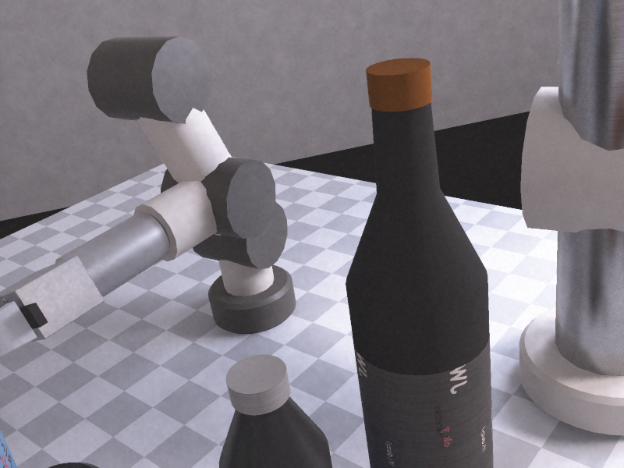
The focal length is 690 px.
Question: Looking at this photo, what's the depth of the bottle at (417, 295)?
Answer: about 34.1 cm

Question: From the bottle at (417, 295), how far is the surface at (104, 69)?
Answer: about 32.4 cm

Question: Say whether the surface at (394, 201) sits closer to the lens than the surface at (96, 62) does.
Answer: yes

